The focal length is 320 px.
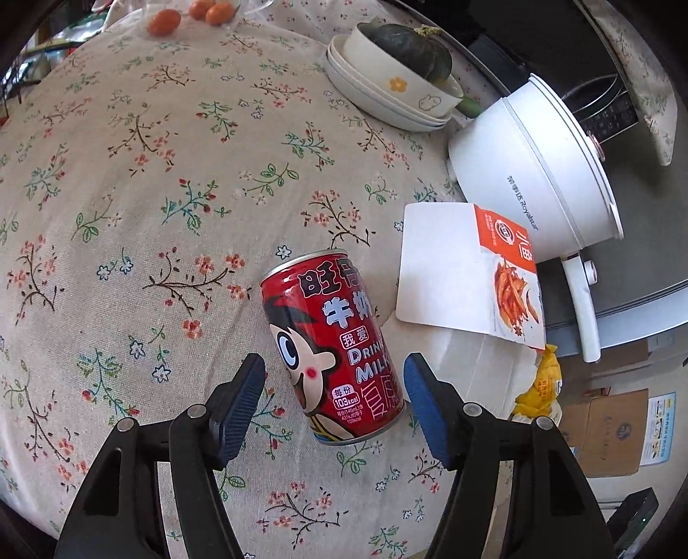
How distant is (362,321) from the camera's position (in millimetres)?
117

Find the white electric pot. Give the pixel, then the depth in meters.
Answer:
(529, 181), 0.201 meters

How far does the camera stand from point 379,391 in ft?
0.37

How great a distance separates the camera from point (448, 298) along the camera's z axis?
179 millimetres

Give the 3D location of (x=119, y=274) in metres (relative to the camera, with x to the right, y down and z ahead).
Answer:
(-0.118, -0.010, 0.110)

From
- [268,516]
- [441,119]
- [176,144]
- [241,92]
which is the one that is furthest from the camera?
[441,119]

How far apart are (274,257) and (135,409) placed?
0.12 metres

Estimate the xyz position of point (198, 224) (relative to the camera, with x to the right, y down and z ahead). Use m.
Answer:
(-0.081, -0.040, 0.140)

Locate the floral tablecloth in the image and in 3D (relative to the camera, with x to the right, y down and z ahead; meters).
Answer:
(172,207), at (-0.098, -0.051, 0.133)

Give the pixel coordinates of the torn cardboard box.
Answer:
(465, 275)

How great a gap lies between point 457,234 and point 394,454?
176mm

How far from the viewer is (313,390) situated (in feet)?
0.37

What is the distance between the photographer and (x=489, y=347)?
0.20 metres

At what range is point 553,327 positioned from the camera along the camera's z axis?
430 mm

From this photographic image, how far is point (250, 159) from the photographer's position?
16.7cm

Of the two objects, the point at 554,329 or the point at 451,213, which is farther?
the point at 554,329

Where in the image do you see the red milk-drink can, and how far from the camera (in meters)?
[336, 344], 0.111 meters

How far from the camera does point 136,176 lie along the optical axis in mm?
123

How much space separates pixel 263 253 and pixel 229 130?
10.5 cm
